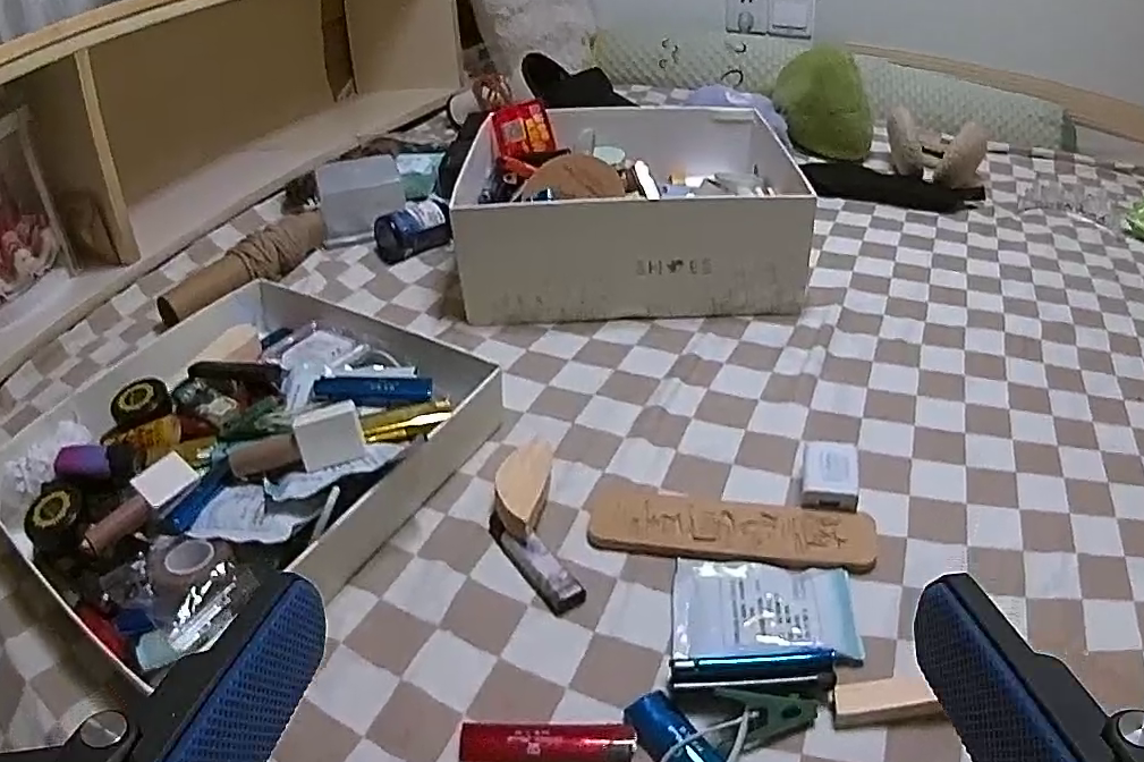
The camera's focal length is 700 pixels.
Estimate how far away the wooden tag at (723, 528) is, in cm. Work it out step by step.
Physical size ≈ 17.0 cm
Endpoints: (590, 512), (877, 548)
Apparent size = √((877 − 590)² + (548 − 512)²) = 289 px
Distance = focal length × physical size / apparent size = 700 × 17.0 / 289 = 41.2 cm
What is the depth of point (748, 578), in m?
0.361
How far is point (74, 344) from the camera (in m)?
0.536
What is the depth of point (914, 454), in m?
0.451
